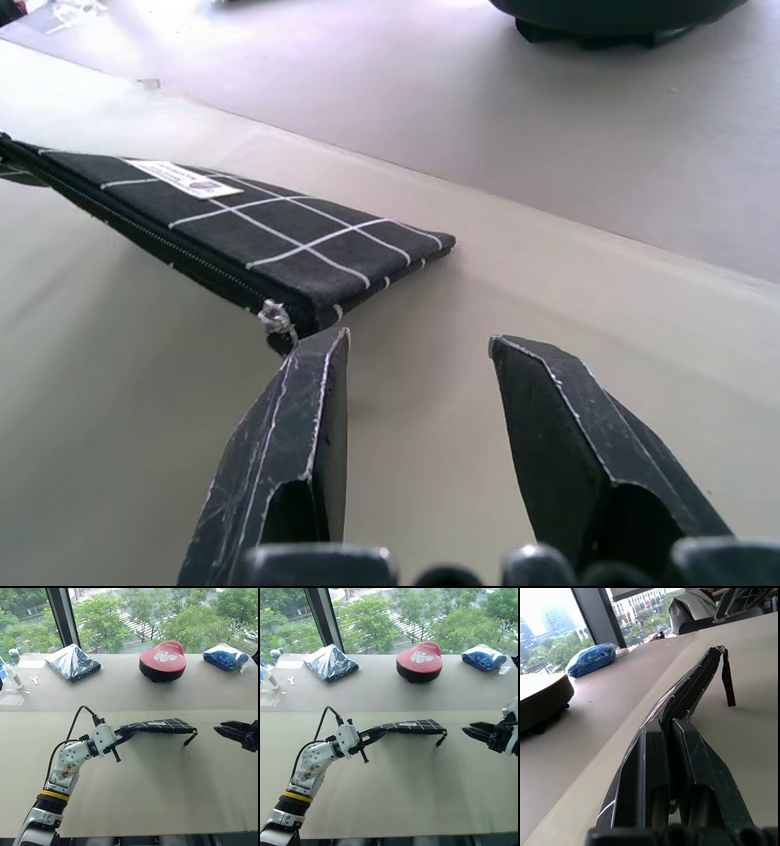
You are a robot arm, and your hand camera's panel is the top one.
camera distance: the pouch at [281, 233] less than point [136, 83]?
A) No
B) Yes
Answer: B
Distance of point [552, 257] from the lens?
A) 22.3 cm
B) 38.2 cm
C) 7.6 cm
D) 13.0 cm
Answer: A
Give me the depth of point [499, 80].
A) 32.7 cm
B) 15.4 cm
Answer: A
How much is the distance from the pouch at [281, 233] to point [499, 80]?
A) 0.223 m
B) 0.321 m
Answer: A
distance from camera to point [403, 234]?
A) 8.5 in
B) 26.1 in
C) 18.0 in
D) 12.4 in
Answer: A
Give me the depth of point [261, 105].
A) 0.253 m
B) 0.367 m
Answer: B
